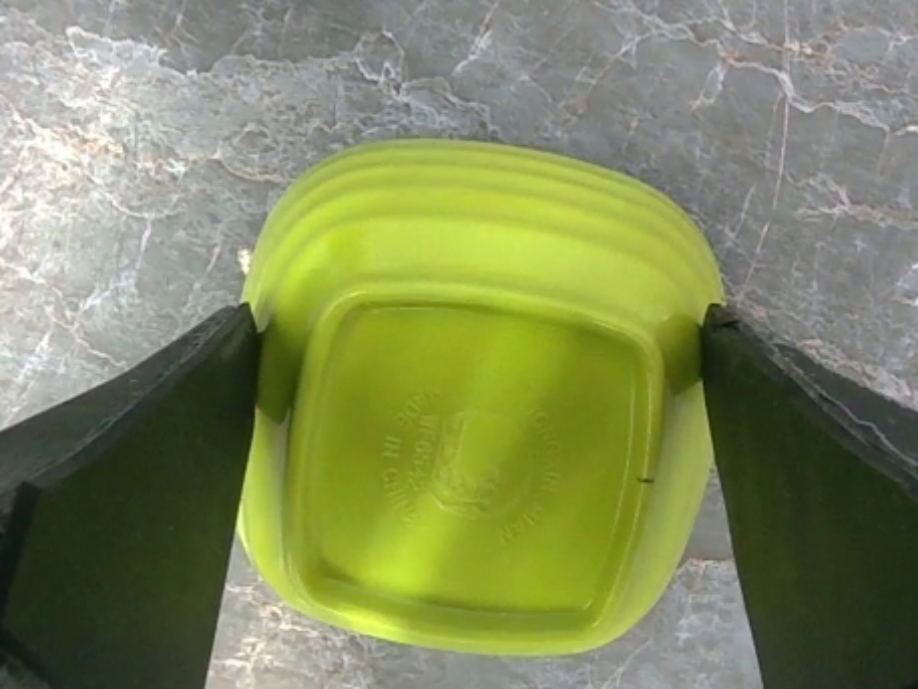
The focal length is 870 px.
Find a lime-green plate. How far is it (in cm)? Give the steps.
Location: (481, 290)
Opposite edges: (460, 649), (491, 146)
Size in the image = √((491 - 460)² + (649 - 146)²) = 504 px
Actual size ≈ 8.5 cm
Depth = focal length · actual size / size in the image = 870 · 8.5 / 504 = 14.7 cm
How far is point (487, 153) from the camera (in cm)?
15.5
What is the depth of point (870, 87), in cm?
20.5
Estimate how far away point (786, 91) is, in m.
0.202
